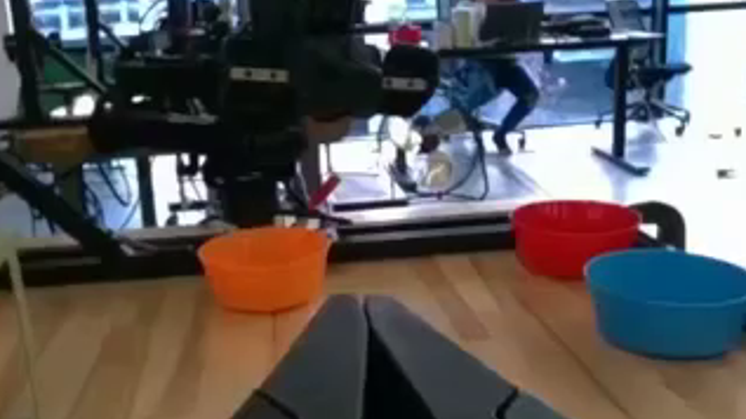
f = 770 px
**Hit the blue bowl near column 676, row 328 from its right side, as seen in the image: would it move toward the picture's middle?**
yes

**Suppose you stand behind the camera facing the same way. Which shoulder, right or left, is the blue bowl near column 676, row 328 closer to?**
right

